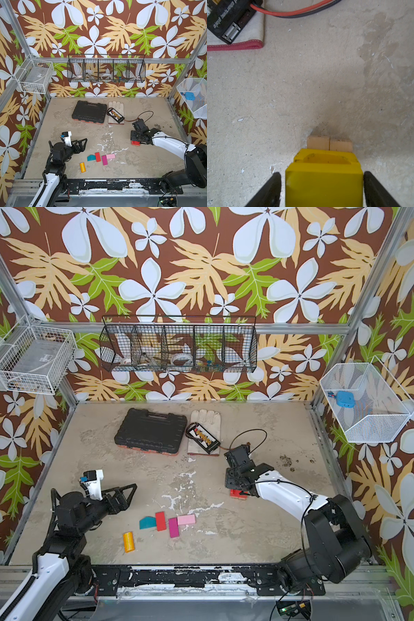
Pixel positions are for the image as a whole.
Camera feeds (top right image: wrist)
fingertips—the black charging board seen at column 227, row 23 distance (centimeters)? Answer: Approximately 17.9 cm.
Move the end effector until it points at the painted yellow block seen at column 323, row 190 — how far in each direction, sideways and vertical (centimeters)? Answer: Move 0.3 cm to the right and 0.2 cm down to align with the painted yellow block seen at column 323, row 190.
